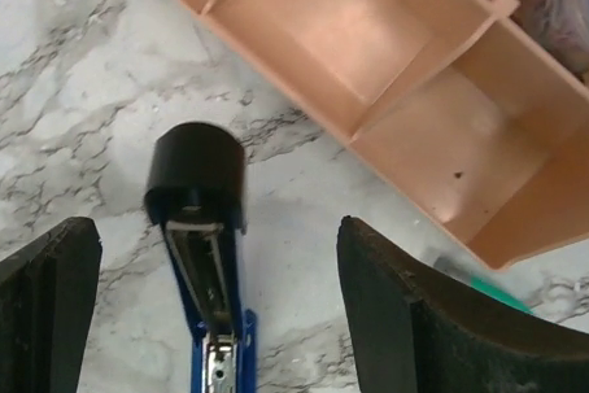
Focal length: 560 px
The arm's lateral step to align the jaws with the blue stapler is 0.5 centimeters left.
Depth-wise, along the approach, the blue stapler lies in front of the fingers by 0.8 centimeters.
